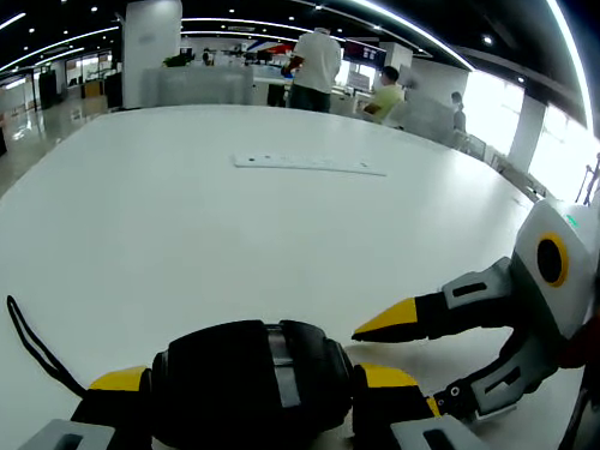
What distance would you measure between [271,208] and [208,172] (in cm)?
12.7

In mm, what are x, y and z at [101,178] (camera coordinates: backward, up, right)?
(-301, 79, -300)

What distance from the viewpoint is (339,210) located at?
319mm

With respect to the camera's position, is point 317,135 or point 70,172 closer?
point 70,172

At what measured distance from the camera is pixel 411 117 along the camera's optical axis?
137.2 cm

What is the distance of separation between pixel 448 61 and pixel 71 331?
652.3cm

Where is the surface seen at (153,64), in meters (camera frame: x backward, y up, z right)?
(-3.296, 2.924, -2.450)

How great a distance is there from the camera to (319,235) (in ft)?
0.886

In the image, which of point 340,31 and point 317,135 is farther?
point 340,31

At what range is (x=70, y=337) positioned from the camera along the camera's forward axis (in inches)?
4.64

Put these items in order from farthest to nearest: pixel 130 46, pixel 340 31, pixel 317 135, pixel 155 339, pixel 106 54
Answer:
1. pixel 340 31
2. pixel 106 54
3. pixel 130 46
4. pixel 317 135
5. pixel 155 339

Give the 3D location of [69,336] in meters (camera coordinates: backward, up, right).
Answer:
(-0.118, -0.082, -0.171)

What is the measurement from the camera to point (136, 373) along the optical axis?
0.072 meters

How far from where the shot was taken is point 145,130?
501 mm

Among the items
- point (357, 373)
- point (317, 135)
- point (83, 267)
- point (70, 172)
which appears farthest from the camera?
point (317, 135)

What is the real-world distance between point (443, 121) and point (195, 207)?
5.474ft

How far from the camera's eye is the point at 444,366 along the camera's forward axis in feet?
0.528

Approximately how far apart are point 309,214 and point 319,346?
0.225 m

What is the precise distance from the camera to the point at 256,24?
455.6cm

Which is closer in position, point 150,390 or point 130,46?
point 150,390

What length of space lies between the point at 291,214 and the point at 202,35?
626.6 cm

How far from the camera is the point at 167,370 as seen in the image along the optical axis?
0.069m

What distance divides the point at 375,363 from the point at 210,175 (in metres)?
0.306
